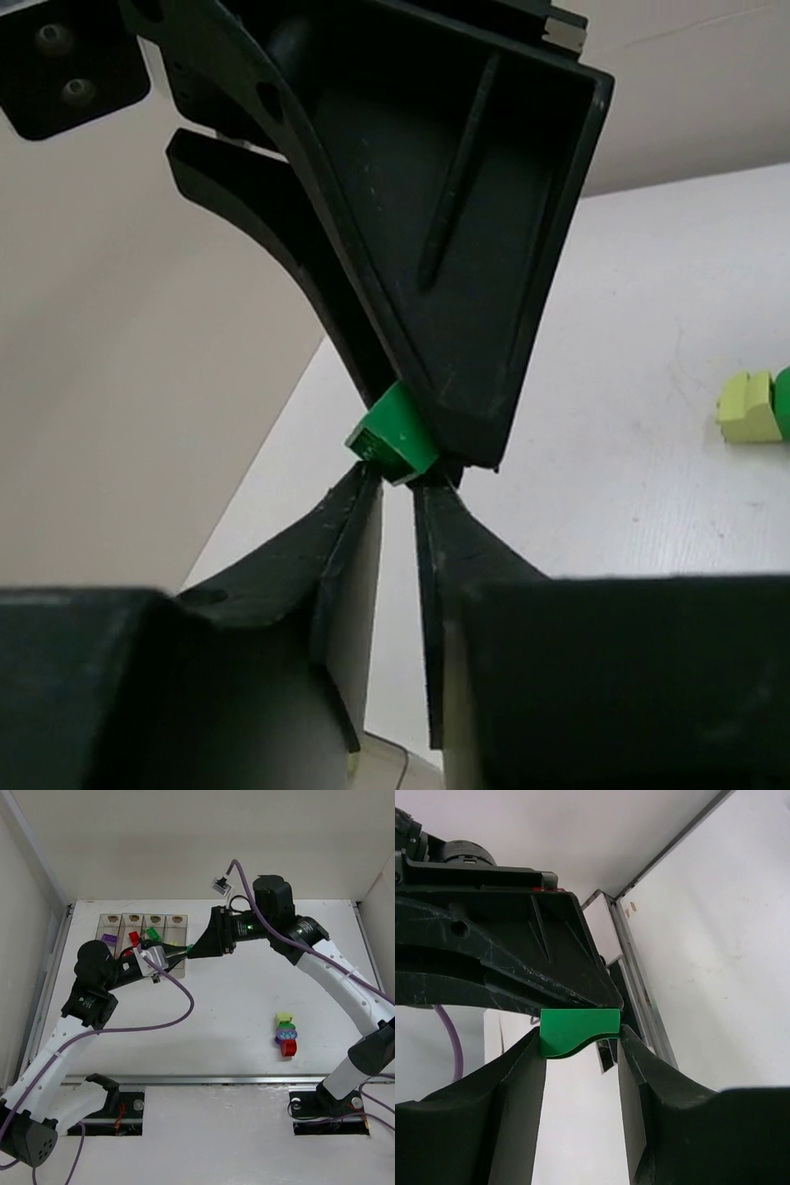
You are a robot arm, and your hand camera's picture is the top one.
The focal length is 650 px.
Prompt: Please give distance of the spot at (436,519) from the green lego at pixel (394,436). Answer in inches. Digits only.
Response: 1.0

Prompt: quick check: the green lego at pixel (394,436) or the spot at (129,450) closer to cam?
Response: green lego at pixel (394,436)

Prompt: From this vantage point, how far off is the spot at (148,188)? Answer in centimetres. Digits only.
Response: 65.8

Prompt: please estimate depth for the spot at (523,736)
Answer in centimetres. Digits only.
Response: 2.9

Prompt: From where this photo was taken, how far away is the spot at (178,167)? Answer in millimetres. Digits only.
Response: 177

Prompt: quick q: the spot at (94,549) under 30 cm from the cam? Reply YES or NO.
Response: NO

